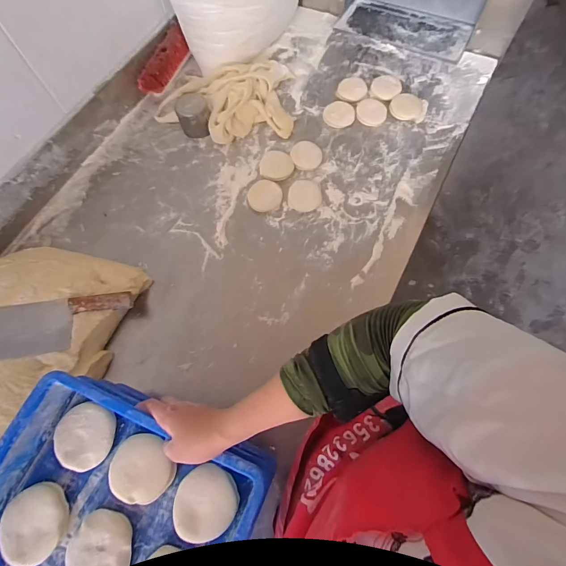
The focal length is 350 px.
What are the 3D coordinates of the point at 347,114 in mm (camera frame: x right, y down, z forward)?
(161, -420, 863)

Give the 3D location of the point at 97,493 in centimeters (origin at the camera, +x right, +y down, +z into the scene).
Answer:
(-23.4, 26.5, 43.7)

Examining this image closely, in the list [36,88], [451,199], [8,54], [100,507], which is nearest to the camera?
[100,507]

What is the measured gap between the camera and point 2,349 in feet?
1.935

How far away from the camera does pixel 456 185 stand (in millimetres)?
1723

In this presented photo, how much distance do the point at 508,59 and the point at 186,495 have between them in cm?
279.8

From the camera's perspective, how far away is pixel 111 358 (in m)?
0.662

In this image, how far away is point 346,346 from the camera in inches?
13.31

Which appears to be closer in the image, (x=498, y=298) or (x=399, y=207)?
(x=399, y=207)

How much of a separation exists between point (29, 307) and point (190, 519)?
49.2cm

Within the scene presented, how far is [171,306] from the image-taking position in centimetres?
69.5

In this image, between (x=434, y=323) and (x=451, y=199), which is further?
(x=451, y=199)

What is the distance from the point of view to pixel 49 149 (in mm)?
761

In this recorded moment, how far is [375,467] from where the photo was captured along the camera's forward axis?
279 mm

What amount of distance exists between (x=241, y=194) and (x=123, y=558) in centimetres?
65.4

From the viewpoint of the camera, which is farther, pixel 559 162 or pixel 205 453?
pixel 559 162

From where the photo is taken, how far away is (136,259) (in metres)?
0.728

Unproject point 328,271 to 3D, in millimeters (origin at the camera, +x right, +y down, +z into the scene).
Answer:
(94, -23, 712)

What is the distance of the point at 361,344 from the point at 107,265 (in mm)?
574

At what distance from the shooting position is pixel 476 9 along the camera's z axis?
3.162ft

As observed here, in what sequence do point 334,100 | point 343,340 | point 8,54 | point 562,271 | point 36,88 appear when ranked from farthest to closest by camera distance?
point 562,271, point 334,100, point 36,88, point 8,54, point 343,340

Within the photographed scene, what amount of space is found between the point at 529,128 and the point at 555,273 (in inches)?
32.56

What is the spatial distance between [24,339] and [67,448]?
25.8 centimetres
